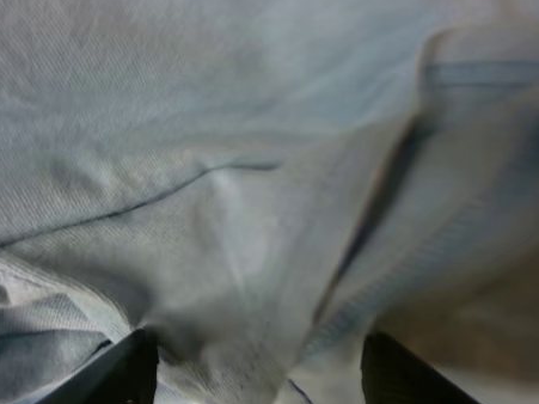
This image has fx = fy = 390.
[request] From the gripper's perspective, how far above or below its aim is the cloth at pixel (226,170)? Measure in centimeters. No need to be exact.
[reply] Up by 4 cm
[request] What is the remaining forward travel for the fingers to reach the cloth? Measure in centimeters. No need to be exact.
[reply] ~2 cm
